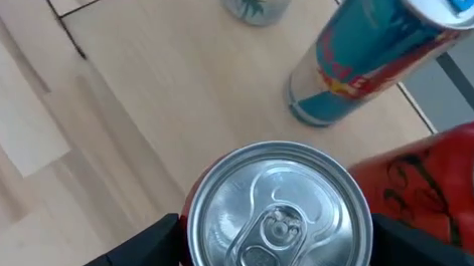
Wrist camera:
To bring the camera into contact with one of the soda can at <275, 219> or the white can at <257, 4>, which needs more travel?
the white can
If you walked around to the far side and faced the camera, would the red can at <472, 184> be on your left or right relative to the soda can at <275, 219>?
left
Relative to the red can at <472, 184>, does the white can at <257, 4> belong to the foreground or the background of the shot?
the background
Which side of the soda can at <275, 219> is the red can at <472, 184> not on, left or right?
left
